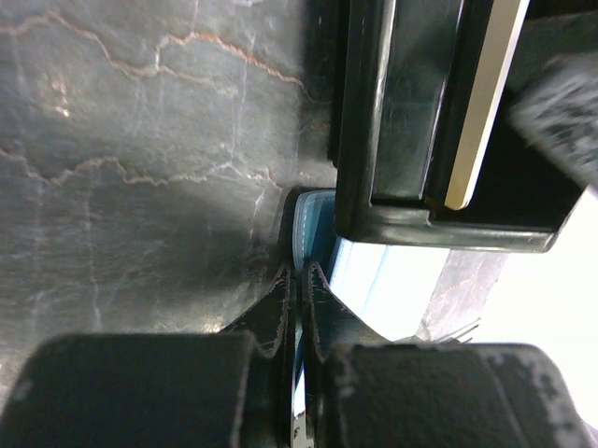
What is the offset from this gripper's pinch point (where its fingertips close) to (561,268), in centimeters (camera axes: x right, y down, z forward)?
(46.6, 5.9, 50.6)

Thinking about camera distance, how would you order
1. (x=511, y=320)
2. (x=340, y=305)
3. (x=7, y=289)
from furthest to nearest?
(x=511, y=320)
(x=340, y=305)
(x=7, y=289)

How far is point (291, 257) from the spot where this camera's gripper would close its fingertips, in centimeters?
0.8

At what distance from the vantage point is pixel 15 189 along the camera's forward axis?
0.072 meters

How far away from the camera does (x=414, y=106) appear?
0.312 feet

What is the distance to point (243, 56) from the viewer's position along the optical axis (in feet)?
0.320

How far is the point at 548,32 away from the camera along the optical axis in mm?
113

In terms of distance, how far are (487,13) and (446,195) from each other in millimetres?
45

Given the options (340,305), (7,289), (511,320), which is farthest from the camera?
(511,320)

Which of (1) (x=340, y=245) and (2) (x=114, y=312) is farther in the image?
(1) (x=340, y=245)

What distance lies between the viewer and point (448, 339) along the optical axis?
1.760 feet

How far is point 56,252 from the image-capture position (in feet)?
0.269

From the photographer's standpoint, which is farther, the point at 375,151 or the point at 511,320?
the point at 511,320

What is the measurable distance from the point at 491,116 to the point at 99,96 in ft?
0.295

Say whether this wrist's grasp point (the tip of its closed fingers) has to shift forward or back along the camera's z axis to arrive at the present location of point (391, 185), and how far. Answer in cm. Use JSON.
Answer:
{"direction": "back", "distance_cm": 4.1}

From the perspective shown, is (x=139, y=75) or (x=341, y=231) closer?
(x=139, y=75)

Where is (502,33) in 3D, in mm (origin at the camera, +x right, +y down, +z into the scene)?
(44, -43, 81)

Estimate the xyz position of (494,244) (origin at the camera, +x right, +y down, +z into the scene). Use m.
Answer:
(0.060, 0.006, 0.114)

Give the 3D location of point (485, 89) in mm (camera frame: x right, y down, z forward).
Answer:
(43, -33, 87)

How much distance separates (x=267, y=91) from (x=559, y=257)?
28.78 inches

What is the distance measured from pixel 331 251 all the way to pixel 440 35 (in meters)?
0.092

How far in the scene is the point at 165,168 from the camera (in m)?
0.094

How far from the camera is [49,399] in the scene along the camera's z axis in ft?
0.098

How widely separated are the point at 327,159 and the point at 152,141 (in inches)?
2.82

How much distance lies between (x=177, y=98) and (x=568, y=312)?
2.524ft

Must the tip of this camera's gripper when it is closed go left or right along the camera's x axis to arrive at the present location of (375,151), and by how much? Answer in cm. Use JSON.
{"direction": "right", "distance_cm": 2.2}

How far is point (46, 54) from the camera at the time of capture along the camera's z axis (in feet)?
0.220
